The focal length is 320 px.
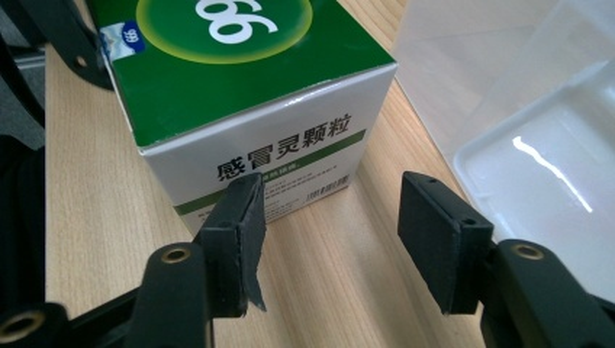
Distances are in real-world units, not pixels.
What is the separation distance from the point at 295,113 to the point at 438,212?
0.138 feet

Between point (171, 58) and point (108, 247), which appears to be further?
point (108, 247)

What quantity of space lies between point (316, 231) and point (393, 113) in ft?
0.293

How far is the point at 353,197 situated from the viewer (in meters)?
0.158

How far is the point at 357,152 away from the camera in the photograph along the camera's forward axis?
11.6 centimetres

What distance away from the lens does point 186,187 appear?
0.247 feet

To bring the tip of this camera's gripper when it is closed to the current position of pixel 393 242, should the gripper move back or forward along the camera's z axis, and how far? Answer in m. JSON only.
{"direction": "forward", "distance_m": 0.035}

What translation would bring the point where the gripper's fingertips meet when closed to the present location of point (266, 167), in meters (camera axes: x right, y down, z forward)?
(-0.020, -0.008, -0.026)

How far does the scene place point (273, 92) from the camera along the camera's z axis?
0.228ft

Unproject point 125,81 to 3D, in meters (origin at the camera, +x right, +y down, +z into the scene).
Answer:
(-0.039, -0.020, 0.068)

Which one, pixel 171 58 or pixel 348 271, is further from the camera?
pixel 348 271

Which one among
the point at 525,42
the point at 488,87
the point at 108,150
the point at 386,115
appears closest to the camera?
the point at 525,42

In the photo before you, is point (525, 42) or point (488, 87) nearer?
point (525, 42)

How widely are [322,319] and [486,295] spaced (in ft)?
0.246

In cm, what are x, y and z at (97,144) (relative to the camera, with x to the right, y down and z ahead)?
(-10.7, -1.5, 16.1)

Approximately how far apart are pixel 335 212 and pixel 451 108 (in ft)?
0.269

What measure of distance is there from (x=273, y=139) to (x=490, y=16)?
0.375ft

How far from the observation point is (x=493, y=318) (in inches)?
2.64

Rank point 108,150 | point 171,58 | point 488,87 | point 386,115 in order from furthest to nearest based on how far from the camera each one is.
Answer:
point 386,115 → point 108,150 → point 488,87 → point 171,58

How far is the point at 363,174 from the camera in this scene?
0.166 meters

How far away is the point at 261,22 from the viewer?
0.082 metres

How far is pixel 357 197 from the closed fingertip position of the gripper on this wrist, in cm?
4.9

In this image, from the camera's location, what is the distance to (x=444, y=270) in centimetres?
7.5

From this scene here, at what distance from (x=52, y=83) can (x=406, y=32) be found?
207 mm

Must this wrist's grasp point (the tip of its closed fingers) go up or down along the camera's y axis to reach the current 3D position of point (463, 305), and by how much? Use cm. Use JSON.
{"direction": "down", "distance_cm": 2.5}

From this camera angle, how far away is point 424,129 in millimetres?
185

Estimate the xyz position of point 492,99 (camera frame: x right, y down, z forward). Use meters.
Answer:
(0.082, -0.033, 0.139)
